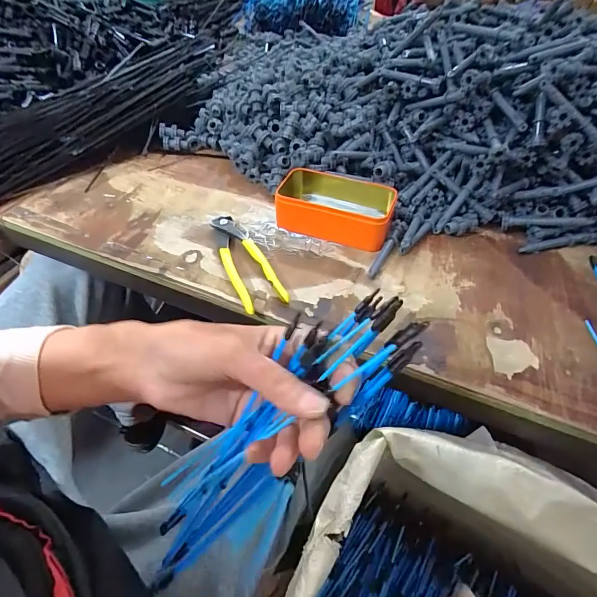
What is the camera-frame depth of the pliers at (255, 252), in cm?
45.7
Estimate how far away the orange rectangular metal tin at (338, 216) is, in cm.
50.1
